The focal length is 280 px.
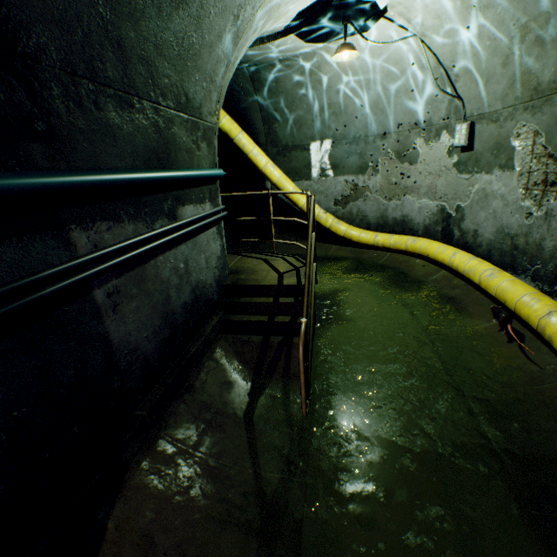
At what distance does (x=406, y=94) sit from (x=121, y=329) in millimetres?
6794

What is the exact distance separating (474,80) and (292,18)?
3113 millimetres

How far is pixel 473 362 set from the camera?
11.6 ft

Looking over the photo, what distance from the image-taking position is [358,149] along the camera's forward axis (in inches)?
287

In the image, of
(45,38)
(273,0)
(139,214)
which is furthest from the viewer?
(273,0)

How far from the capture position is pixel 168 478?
2229mm

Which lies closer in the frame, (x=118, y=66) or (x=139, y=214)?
(x=118, y=66)

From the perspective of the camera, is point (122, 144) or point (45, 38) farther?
point (122, 144)

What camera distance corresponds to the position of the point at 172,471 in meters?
2.28

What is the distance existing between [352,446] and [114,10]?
399cm

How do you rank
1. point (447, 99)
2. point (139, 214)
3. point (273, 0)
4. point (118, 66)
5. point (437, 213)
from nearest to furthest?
1. point (118, 66)
2. point (139, 214)
3. point (273, 0)
4. point (447, 99)
5. point (437, 213)

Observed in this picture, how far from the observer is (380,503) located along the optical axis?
89.4 inches

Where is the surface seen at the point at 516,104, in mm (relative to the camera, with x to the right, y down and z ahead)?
(3492, -2560, 4086)

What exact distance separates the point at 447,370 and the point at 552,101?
12.0 feet

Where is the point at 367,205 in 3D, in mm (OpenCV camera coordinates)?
(2469, -2011, 7707)

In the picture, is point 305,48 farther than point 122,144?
Yes

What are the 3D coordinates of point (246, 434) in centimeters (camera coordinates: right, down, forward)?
(-31, 154, 275)

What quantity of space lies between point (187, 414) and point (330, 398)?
1.64 metres

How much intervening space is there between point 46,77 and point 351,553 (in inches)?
143

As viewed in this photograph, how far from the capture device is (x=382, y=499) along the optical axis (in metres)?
2.30

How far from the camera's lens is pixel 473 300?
15.5 ft

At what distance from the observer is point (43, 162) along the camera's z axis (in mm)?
1620

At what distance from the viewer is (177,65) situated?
2.64 m
